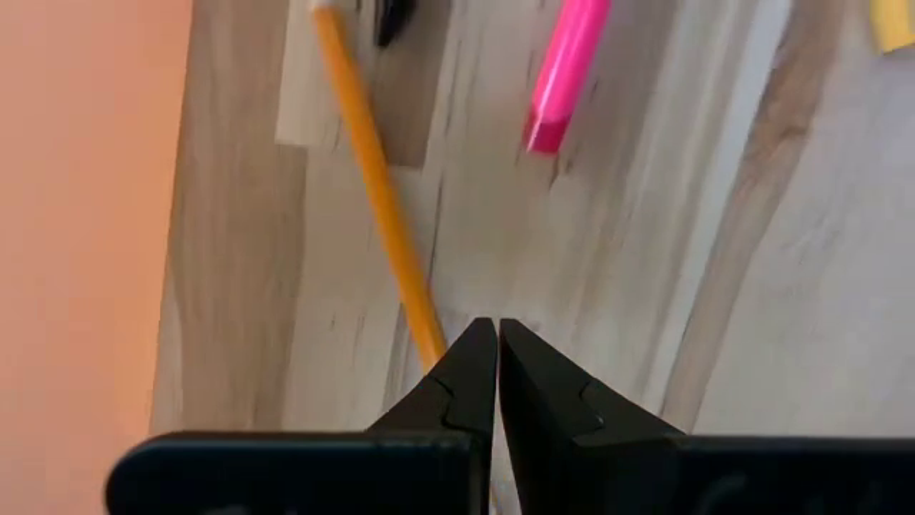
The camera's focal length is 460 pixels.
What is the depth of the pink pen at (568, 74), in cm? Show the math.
Actual size ≈ 1.2 cm
Endpoints: (542, 66), (584, 80)
Apparent size = √((584 − 542)² + (80 − 66)²) = 44 px
Depth = focal length × actual size / apparent size = 460 × 1.2 / 44 = 12.5 cm
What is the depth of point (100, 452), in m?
0.166
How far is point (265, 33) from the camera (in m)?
0.129
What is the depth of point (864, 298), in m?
0.138
